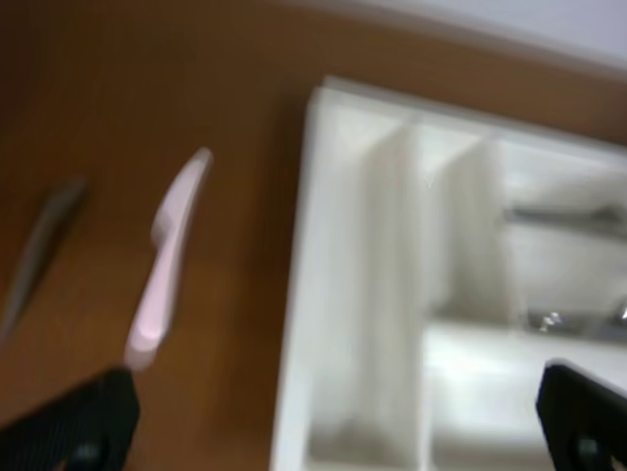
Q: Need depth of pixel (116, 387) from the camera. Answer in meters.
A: 0.09 meters
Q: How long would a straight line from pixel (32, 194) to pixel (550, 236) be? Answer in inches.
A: 17 inches
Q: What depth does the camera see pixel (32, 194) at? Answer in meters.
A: 0.35 meters
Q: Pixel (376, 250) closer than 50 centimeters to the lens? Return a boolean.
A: true
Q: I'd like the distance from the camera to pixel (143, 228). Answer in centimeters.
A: 35 centimeters
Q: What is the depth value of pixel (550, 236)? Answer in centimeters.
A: 37 centimeters
